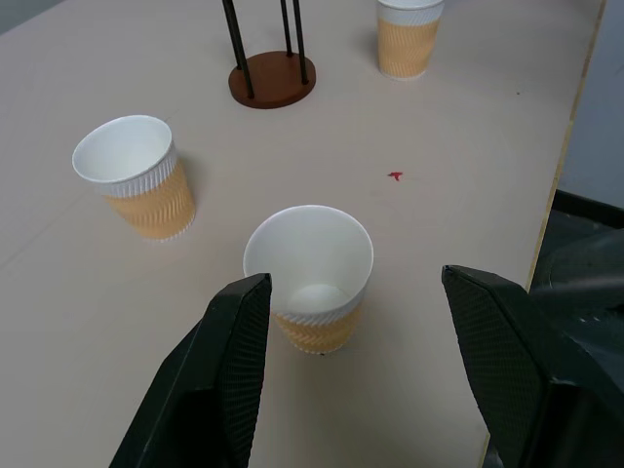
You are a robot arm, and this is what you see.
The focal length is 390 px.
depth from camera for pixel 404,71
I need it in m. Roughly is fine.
About 0.40 m.
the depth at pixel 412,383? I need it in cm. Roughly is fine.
Roughly 23 cm.
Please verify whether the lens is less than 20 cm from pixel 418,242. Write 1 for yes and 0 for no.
0
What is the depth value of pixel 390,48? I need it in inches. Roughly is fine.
15 in, roughly.
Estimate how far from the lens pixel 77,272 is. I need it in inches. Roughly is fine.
Looks like 12 in.
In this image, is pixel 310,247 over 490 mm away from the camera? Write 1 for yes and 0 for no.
0
